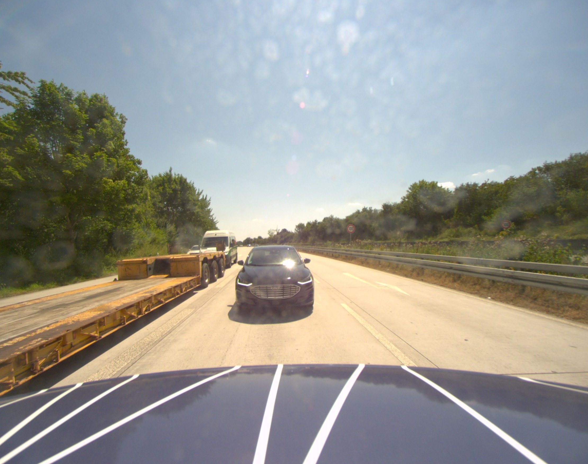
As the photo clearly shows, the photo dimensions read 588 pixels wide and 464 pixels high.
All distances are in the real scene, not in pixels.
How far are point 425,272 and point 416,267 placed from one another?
2.61ft

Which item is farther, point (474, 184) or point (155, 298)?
point (474, 184)

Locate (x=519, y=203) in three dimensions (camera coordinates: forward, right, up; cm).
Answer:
(2480, 2172, 263)

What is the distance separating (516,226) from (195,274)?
29.0 meters

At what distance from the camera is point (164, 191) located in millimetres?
34007

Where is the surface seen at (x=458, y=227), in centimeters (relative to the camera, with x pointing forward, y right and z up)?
(2933, 1910, 44)

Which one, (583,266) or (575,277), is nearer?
(575,277)

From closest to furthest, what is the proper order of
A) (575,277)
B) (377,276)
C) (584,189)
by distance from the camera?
(575,277) → (377,276) → (584,189)

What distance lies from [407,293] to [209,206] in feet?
130

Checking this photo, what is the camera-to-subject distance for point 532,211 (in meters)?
22.8

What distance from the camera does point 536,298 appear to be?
6029 mm

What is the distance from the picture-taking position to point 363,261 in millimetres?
16233

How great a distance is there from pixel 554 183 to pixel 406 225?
19.1m

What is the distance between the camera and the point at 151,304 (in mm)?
4700

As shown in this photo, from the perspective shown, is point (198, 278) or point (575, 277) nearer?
point (575, 277)

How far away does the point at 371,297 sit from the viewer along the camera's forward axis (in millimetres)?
7044

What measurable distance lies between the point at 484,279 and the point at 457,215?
97.8 ft

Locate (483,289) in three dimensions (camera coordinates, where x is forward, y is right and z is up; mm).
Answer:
(7131, 5391, -1658)

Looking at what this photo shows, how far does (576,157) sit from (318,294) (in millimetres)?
27397

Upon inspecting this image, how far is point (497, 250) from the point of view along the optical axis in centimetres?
806

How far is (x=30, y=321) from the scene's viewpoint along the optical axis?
12.2 ft

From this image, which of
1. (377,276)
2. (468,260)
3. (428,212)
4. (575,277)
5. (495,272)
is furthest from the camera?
(428,212)

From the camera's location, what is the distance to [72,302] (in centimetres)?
500
